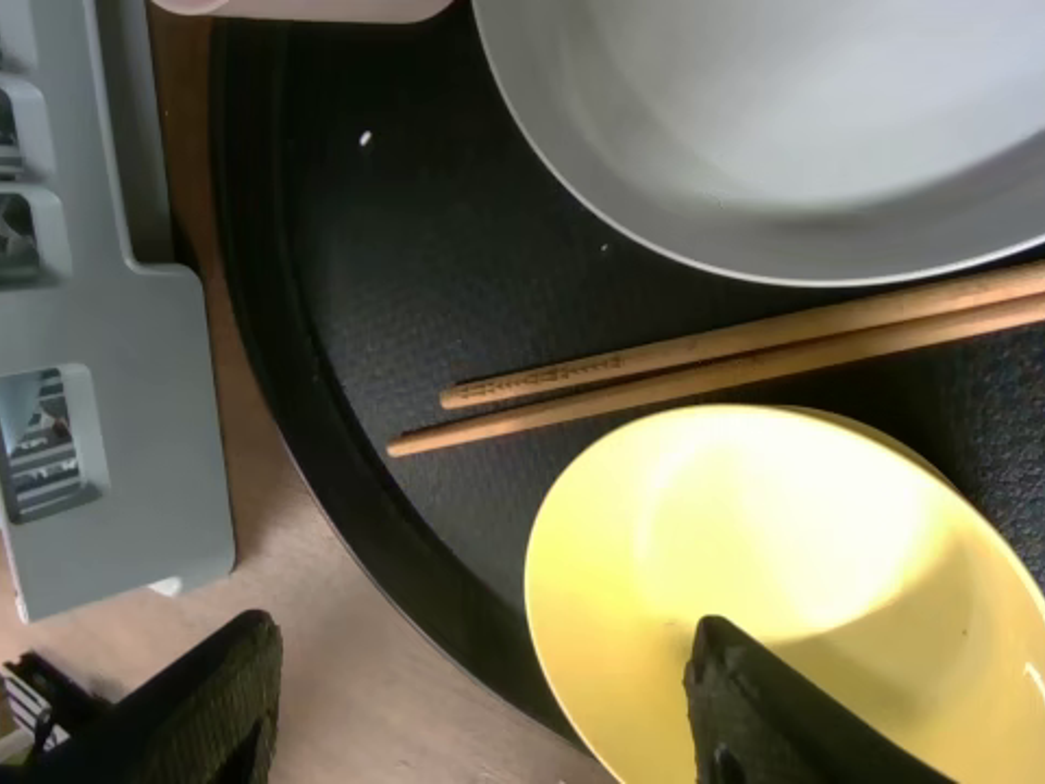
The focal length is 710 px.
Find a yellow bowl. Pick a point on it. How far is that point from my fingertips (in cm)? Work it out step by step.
Where the fingertips would meet: pixel (478, 650), depth ~ 9.5 cm
Yellow bowl: pixel (813, 578), depth ~ 19.4 cm
Forward = object depth - fingertip depth = 19.4 - 9.5 = 9.9 cm
Right of the fingertips ~ 9.2 cm
Down from the fingertips ~ 1.7 cm
Straight-line distance = sqrt(forward**2 + right**2 + down**2) = sqrt(9.9**2 + 9.2**2 + 1.7**2) = 13.6 cm
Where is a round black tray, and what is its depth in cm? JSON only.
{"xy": [334, 327], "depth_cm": 28.7}
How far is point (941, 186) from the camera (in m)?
0.16
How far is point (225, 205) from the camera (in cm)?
28.1
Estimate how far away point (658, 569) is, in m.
0.21
